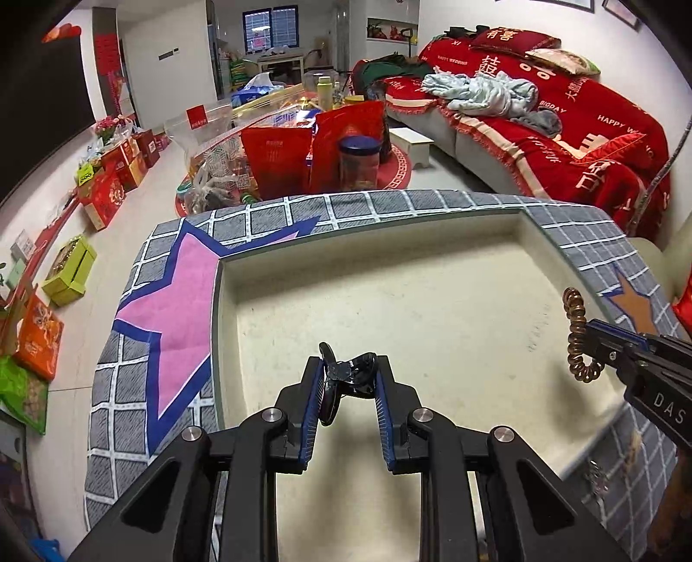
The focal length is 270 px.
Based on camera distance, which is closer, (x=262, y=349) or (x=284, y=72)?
(x=262, y=349)

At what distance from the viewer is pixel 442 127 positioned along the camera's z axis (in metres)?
1.242

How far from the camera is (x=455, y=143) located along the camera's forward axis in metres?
1.212

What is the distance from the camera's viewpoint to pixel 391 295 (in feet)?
0.647

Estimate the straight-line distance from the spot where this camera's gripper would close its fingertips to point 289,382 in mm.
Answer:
49

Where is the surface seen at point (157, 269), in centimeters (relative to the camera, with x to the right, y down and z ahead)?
(-19.2, -2.6, 21.6)

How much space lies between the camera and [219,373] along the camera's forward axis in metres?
0.131

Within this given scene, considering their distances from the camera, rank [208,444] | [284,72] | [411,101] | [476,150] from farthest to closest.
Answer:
[284,72], [411,101], [476,150], [208,444]

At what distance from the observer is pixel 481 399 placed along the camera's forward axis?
5.78 inches

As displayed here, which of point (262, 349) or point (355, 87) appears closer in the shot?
point (262, 349)

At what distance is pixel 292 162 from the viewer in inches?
19.89

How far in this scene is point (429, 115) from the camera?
129.2cm

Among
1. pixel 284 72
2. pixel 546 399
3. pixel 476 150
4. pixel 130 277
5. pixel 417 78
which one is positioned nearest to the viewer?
pixel 546 399

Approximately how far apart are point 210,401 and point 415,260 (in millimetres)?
190

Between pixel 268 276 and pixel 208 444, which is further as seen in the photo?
pixel 268 276

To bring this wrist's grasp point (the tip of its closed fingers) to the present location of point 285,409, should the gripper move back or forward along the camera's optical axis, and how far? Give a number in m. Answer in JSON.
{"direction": "back", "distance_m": 0.048}

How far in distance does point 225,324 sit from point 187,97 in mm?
4653

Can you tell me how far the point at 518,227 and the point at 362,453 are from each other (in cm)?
25.7

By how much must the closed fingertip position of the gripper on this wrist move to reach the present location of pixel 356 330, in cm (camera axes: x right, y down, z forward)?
(0.5, -1.2, 4.9)

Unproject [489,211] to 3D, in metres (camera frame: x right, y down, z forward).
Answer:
(0.134, -0.081, 0.221)

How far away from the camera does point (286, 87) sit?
67.5 cm

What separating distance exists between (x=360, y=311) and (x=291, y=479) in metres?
0.121

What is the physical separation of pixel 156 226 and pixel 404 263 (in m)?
0.293

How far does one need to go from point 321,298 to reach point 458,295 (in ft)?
0.349

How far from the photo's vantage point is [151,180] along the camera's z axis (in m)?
1.606

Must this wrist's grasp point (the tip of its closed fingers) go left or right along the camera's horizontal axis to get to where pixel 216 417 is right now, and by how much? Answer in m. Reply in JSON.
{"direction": "left", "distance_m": 0.065}

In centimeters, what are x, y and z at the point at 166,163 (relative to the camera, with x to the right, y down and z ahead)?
(-167.2, -121.2, 179.5)
